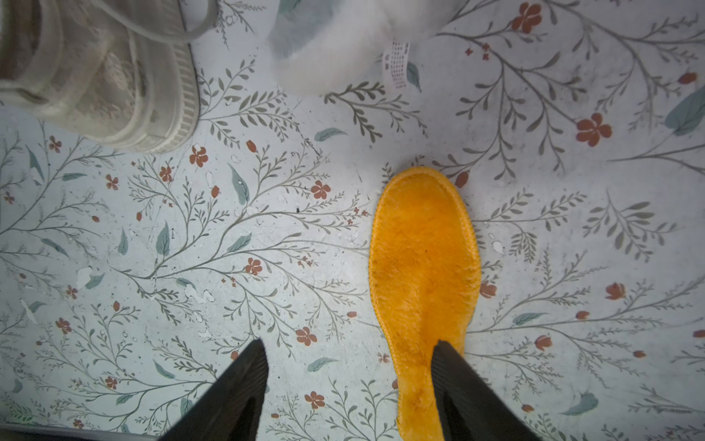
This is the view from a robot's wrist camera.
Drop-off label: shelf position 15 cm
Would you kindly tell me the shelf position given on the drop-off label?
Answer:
The shelf position on the label is 15 cm.
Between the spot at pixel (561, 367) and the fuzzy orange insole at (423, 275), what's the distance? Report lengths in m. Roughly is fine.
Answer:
about 0.13 m
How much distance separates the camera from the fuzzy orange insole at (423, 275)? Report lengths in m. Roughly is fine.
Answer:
about 0.18 m
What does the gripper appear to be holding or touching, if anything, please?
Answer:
Nothing clearly; an orange insole lies between its fingers
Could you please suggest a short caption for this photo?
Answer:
Items on a floral-patterned surface
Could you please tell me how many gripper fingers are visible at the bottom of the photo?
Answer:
Two
